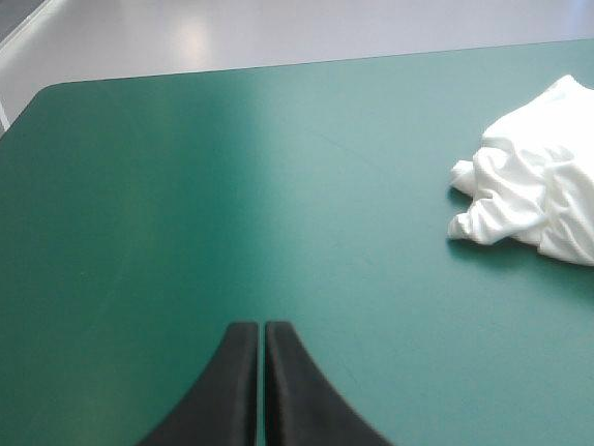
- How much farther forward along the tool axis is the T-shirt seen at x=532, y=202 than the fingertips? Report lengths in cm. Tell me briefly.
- Looks like 25.7 centimeters.
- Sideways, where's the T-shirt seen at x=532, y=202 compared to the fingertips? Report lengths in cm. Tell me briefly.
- Roughly 20.2 centimeters to the right.
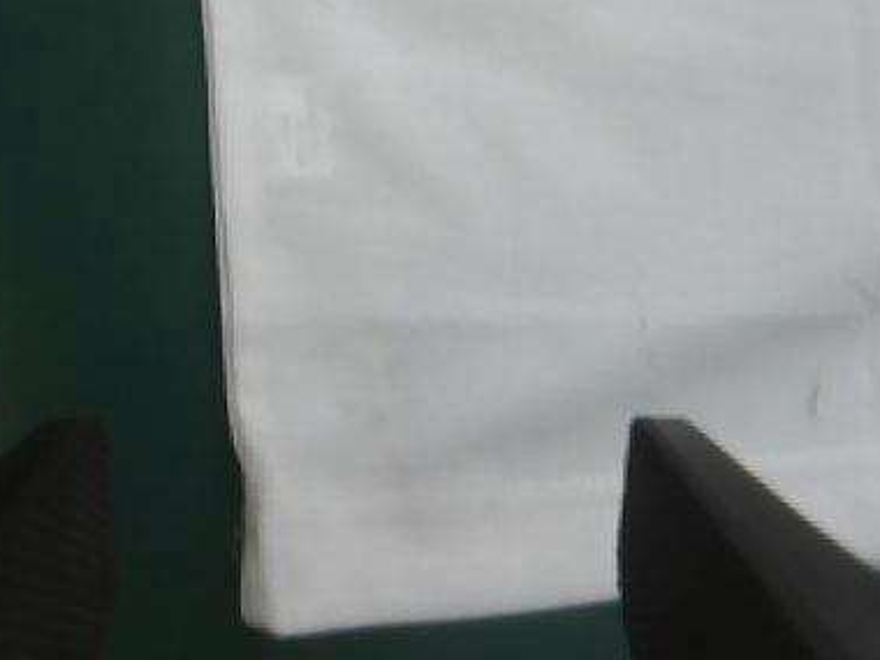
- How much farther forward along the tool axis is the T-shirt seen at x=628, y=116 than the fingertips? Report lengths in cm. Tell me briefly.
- Looks like 11.3 centimeters.
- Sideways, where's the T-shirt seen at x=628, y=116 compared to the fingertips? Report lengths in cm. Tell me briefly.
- Roughly 5.1 centimeters to the right.
